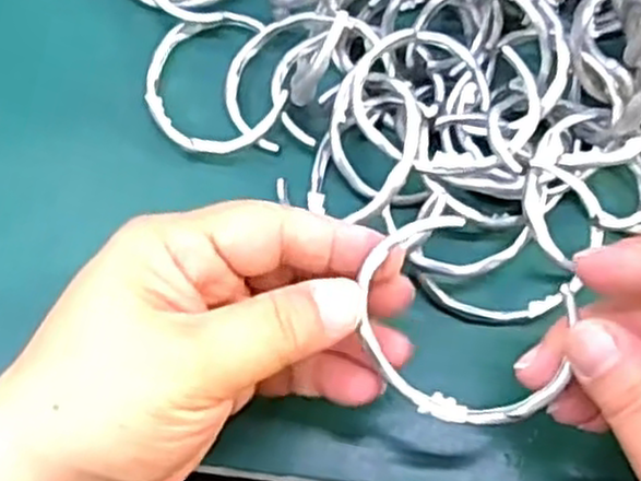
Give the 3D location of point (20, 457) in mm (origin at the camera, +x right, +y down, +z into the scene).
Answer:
(-75, 54, 209)

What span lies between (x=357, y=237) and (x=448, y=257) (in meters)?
0.078

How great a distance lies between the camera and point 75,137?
13.13 inches

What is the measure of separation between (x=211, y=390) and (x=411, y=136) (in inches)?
4.98

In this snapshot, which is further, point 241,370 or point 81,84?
point 81,84

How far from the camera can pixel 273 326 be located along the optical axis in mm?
225

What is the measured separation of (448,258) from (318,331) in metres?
0.098

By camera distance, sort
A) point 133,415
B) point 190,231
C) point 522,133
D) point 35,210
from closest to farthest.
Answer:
1. point 133,415
2. point 190,231
3. point 522,133
4. point 35,210

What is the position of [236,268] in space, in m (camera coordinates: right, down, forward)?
(-0.025, 0.008, 0.242)

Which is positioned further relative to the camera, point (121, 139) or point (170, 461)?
point (121, 139)

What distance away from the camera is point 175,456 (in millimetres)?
219

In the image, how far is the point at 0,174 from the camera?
33.4cm

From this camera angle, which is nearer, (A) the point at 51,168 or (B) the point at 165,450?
(B) the point at 165,450

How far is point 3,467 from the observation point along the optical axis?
20.9 cm

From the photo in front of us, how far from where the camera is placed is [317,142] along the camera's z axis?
32.5 centimetres

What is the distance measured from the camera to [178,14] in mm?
347

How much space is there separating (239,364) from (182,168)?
0.127 m

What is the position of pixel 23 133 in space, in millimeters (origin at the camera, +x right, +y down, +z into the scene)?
(-121, -43, 339)

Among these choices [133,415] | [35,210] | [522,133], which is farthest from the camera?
[35,210]

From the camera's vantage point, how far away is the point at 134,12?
0.352m

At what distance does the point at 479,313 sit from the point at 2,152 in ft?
0.658

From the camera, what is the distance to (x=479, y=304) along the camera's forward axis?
12.06 inches

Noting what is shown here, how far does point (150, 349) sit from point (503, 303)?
0.468 ft
